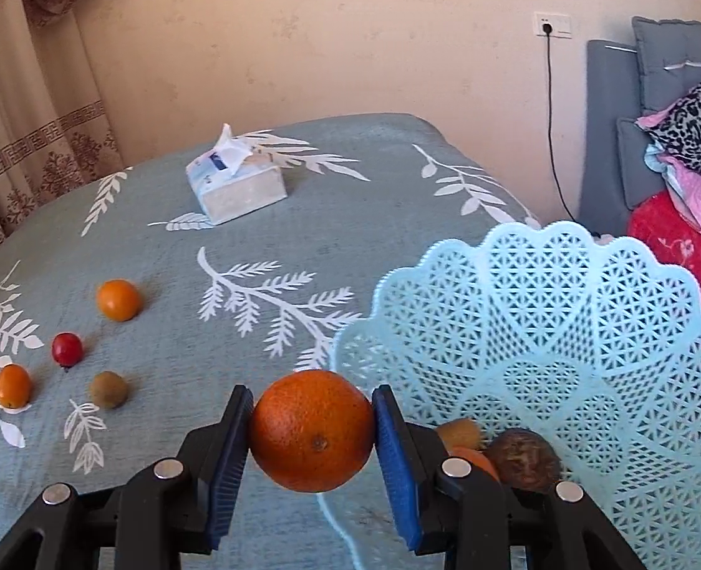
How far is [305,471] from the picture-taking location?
0.327 feet

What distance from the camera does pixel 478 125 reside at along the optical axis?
121.2cm

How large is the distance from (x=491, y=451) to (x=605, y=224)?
59.63 inches

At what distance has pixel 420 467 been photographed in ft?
0.26

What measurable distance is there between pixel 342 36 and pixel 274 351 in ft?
3.58

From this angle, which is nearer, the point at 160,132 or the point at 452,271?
the point at 452,271

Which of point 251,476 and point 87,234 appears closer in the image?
point 251,476

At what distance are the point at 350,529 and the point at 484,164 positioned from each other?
4.545ft

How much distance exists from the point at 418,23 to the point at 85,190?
104.4 cm

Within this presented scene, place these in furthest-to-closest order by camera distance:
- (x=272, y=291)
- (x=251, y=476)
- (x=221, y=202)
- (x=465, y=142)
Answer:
(x=465, y=142)
(x=221, y=202)
(x=272, y=291)
(x=251, y=476)

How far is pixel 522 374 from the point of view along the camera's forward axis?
203 mm

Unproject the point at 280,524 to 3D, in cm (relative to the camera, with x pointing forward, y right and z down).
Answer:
(15.9, -3.2, 11.7)

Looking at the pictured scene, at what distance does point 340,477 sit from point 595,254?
0.19 metres

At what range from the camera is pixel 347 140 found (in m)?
0.53

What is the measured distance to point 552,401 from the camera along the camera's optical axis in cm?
18.3

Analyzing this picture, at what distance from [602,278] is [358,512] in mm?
187

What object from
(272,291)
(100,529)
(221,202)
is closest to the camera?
(100,529)

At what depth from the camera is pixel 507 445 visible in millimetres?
151

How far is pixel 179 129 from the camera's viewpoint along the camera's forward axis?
1073 millimetres

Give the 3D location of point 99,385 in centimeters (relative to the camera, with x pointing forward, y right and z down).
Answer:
(21.5, -17.0, 6.8)

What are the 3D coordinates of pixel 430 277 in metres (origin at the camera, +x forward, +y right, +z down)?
(0.219, 0.046, -0.004)

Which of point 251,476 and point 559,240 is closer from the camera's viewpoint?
point 251,476

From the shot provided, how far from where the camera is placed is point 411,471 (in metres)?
0.08
